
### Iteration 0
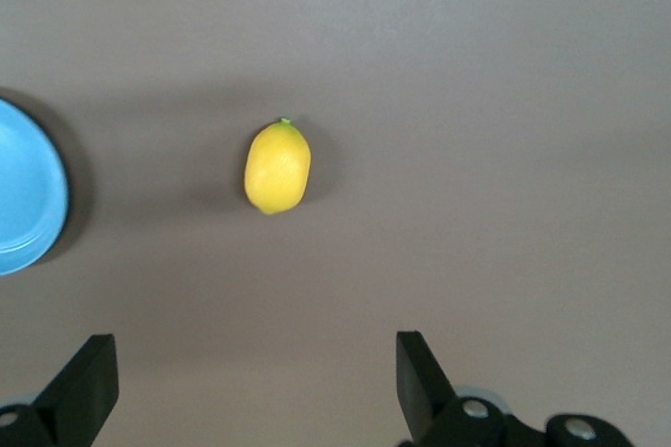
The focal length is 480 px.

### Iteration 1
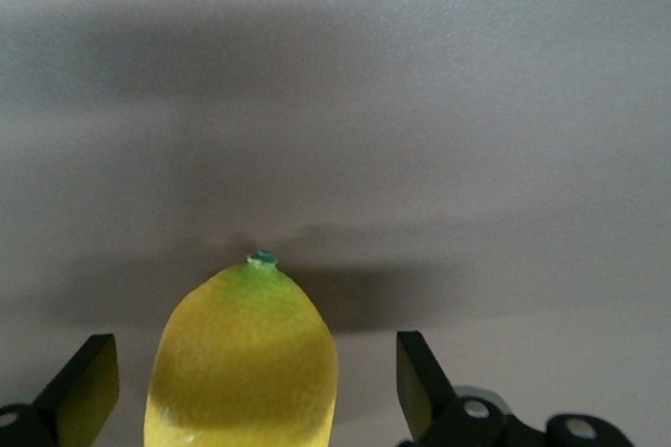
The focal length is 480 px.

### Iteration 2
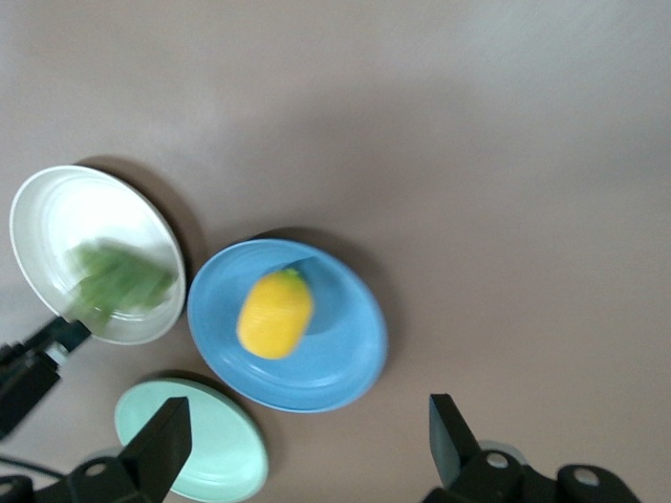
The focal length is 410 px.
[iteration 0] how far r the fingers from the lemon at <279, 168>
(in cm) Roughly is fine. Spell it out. twenty-eight centimetres
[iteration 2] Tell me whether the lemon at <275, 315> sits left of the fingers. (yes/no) yes
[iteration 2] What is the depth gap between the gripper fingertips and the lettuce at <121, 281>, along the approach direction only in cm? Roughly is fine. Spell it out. twenty-seven centimetres
